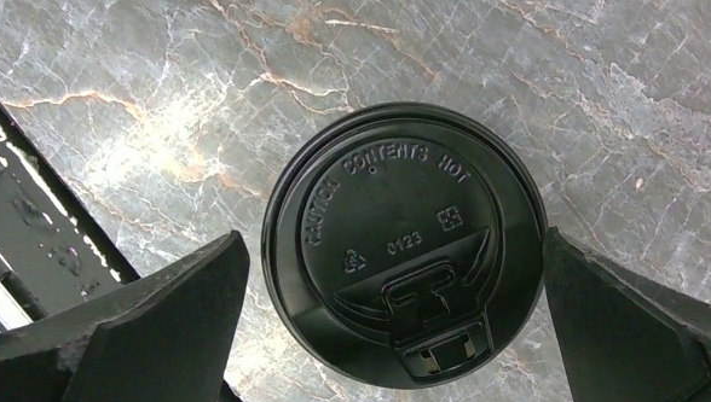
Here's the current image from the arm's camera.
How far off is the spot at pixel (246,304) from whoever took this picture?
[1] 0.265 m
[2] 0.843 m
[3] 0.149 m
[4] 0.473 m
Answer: [1] 0.265 m
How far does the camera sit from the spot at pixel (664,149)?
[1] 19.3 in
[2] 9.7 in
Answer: [2] 9.7 in
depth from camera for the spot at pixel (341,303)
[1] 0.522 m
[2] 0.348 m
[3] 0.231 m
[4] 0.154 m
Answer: [4] 0.154 m
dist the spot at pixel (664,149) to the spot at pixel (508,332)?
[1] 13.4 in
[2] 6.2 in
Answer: [2] 6.2 in
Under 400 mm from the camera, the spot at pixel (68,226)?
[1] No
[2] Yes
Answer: [2] Yes
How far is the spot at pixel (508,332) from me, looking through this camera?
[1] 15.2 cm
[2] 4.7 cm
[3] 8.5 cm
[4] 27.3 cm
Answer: [1] 15.2 cm
